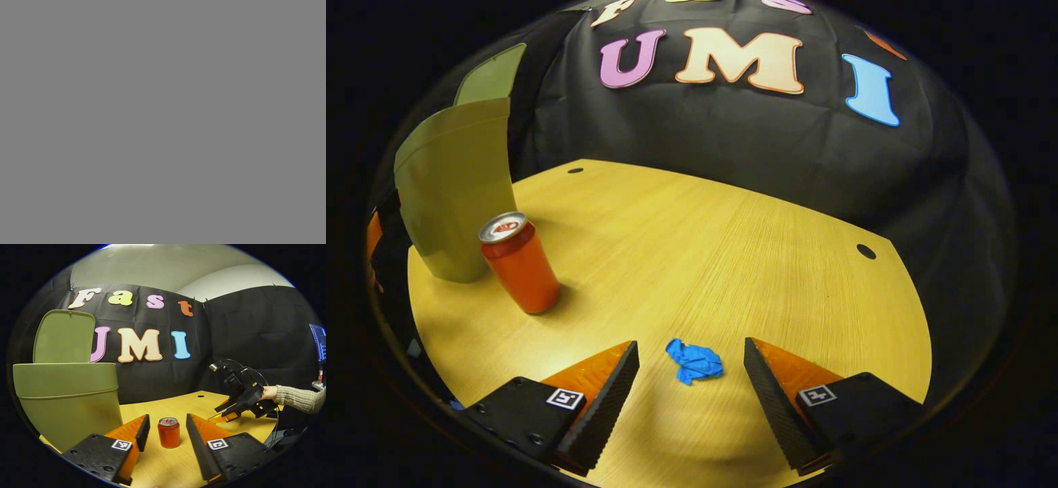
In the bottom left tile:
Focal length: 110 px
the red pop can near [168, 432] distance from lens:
20 cm
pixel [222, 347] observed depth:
89 cm
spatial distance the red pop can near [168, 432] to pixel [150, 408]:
41 cm
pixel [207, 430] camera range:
8 cm
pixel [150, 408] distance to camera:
58 cm
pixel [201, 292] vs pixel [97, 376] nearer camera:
pixel [97, 376]
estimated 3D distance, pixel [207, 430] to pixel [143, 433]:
7 cm
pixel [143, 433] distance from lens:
9 cm
